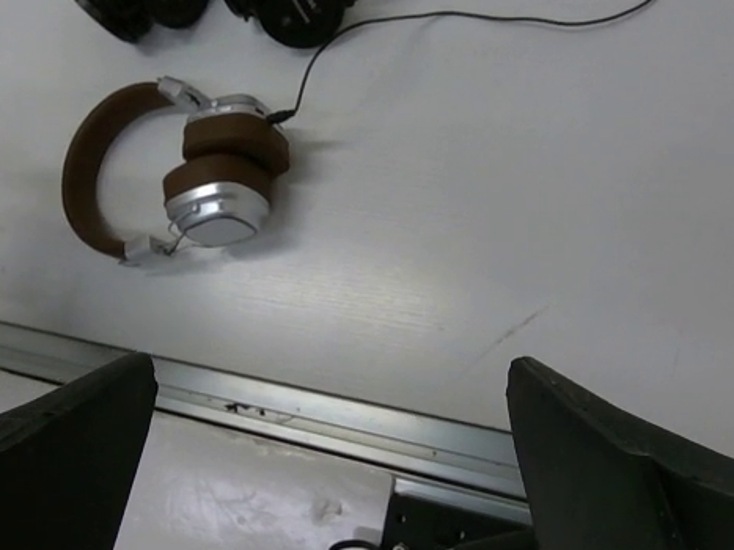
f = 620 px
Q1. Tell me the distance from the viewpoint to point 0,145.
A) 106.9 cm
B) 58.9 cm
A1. B

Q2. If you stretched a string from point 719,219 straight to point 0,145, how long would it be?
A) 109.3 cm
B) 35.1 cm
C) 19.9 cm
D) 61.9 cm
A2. D

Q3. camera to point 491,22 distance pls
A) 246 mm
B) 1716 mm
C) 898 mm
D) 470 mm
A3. D

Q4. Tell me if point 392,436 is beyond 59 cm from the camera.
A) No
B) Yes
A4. A

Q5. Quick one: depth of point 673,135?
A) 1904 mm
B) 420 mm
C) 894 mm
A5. B

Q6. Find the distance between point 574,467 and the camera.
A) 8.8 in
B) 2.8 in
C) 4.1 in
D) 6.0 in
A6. C

